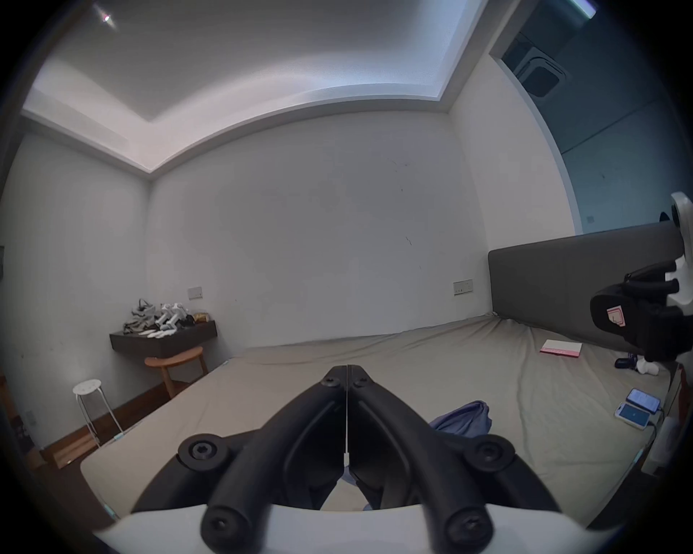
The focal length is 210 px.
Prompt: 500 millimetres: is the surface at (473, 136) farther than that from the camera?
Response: yes

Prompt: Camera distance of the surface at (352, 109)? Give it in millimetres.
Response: 1357 millimetres

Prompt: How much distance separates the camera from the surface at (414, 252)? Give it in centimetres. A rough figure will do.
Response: 141 centimetres

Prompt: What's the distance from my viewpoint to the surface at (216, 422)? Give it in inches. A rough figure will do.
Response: 21 inches

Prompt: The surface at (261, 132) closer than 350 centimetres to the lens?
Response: yes

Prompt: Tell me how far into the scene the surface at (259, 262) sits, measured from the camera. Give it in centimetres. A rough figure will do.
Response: 144 centimetres

